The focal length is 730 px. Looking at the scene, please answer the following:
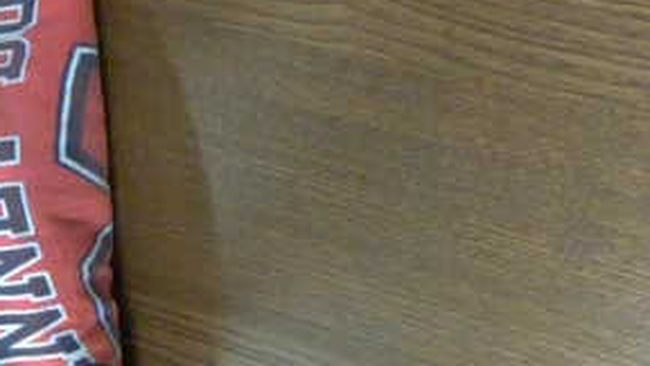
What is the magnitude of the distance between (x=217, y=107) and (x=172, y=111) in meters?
0.023

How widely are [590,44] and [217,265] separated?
0.612 ft

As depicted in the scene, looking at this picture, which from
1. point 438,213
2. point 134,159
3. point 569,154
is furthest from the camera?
point 134,159

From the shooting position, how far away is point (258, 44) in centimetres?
31.4

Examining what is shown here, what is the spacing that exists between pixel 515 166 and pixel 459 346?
0.253 feet

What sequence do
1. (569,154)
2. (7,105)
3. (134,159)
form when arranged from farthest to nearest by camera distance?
1. (134,159)
2. (7,105)
3. (569,154)

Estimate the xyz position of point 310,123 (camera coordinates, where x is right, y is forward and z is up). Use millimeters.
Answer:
(-5, 308, 25)

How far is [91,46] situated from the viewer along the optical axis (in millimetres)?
333

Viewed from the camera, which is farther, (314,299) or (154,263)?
(154,263)

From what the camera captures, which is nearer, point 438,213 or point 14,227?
point 438,213

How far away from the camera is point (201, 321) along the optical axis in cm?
34.8

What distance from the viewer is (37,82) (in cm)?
32.1

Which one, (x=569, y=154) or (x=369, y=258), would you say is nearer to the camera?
(x=569, y=154)

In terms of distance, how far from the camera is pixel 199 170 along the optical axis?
33.6 centimetres

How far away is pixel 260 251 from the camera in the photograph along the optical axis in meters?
0.328

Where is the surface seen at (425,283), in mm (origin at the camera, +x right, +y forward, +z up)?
(41, 296, -40)

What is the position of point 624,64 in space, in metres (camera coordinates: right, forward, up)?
(0.107, 0.248, 0.043)

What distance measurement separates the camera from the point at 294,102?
31.0cm

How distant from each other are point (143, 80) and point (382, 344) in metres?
0.156

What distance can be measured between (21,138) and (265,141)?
0.095 m

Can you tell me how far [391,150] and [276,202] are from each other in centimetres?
5.8

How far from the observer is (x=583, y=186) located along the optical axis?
26.2 centimetres

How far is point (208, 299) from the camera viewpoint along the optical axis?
0.344 meters
